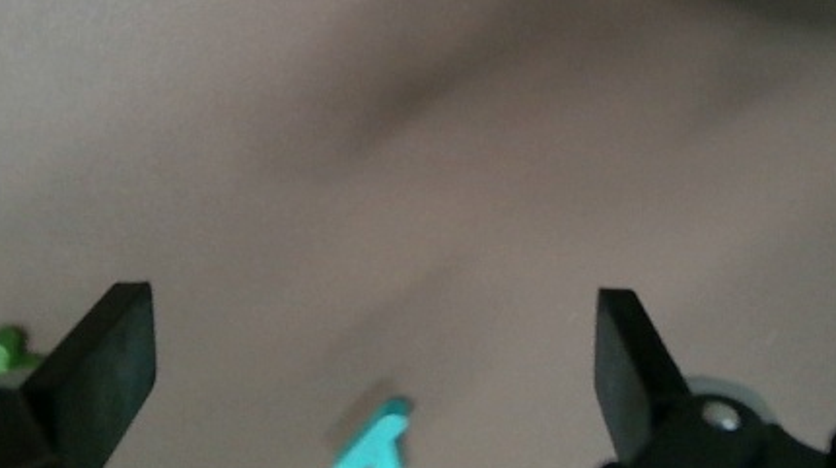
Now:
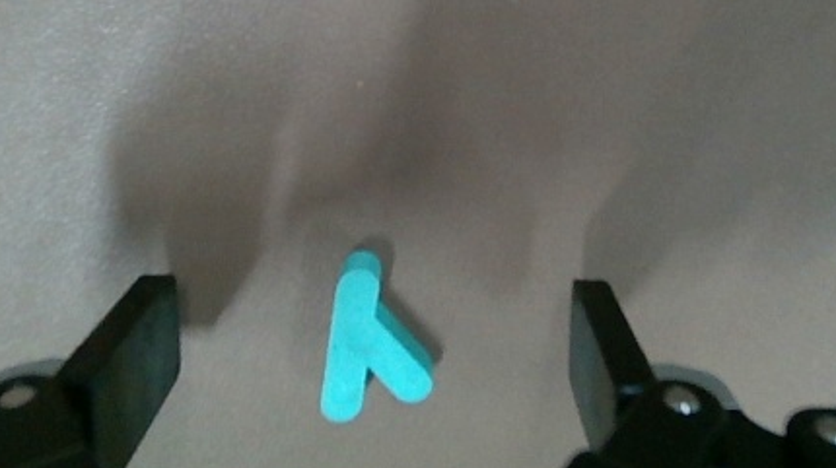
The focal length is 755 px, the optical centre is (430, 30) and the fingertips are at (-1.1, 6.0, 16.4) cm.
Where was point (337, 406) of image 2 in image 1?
out of view
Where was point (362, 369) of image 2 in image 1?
[364, 462]
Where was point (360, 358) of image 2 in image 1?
[367, 456]
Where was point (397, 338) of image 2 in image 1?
[395, 456]
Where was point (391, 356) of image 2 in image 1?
[387, 462]
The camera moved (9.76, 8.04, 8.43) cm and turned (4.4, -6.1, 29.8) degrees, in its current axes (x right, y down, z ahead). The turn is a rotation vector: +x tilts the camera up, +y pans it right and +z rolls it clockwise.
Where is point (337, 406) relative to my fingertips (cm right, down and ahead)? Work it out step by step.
Match in image 1: out of view, so can't triangulate
Estimated depth ≈ 15.4 cm
Right of the camera = (x - centre x) × depth / focal length = (337 - 430) × 15.4 / 755 = -1.9 cm
Down from the camera = (y - centre y) × depth / focal length = (406 - 30) × 15.4 / 755 = 7.7 cm
From the fingertips = (right, down, depth) - fingertips = (-1.9, 7.7, 15.4) - (-1.1, 6.0, 16.4) = (-0.8, 1.7, -1.0) cm
Is that point where the fingertips would close? maybe
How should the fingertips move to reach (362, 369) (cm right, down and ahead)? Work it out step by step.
Match in image 1: (364, 462)
Lens distortion: small
With the camera's turn undone = (364, 462) rotated by (-4.4, 6.1, -29.8) degrees = (692, 499)
Parallax in x = 692 - 362 = 330 px
Pixels from centre = 692 - 430 = 262 px
Depth = (focal length × move right - pixels from centre × move ahead) / parallax = (755 × 9.76 - 262 × 8.43) / 330 = (7368.8 - 2208.66) / 330 = 5160.14 / 330 = 15.6 cm
Right of the camera = (x - centre x) × depth / focal length = (362 - 430) × 15.6 / 755 = -1.4 cm
Down from the camera = (y - centre y) × depth / focal length = (369 - 30) × 15.6 / 755 = 7.0 cm
From the fingertips = (right, down, depth) - fingertips = (-1.4, 7.0, 15.6) - (-1.1, 6.0, 16.4) = (-0.3, 1.0, -0.8) cm
Is that point where the fingertips would close? yes
